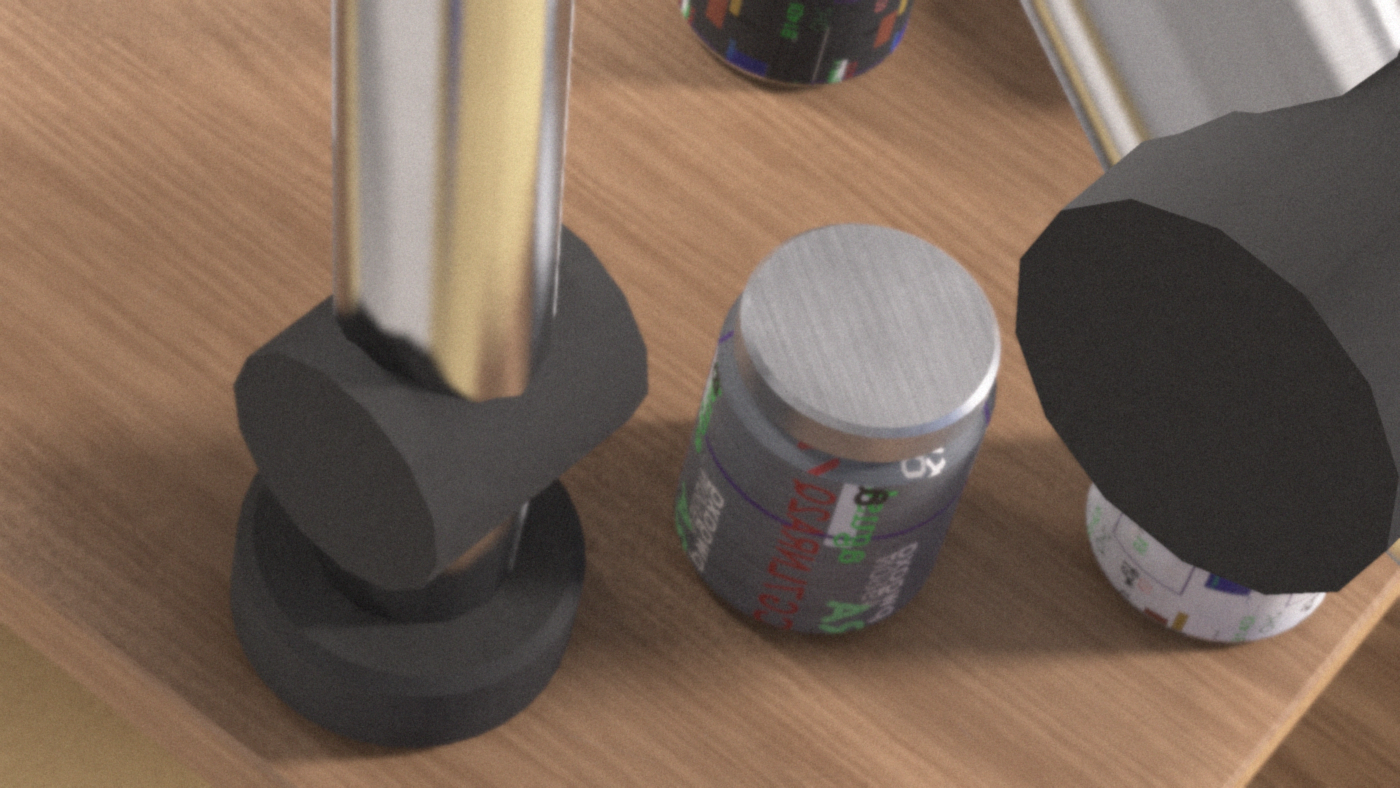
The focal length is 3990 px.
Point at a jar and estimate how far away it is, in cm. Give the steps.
Position in the image: (837, 427)
Endpoints: (767, 622), (905, 233)
Apparent span = √((905 − 767)² + (622 − 233)²) = 413 px
True span ≈ 11.7 cm
Depth = focal length × true span ÷ apparent span = 3990 × 11.7 ÷ 413 = 113.0 cm
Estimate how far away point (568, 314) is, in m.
0.99
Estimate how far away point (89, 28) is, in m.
1.20
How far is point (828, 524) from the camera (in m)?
1.06
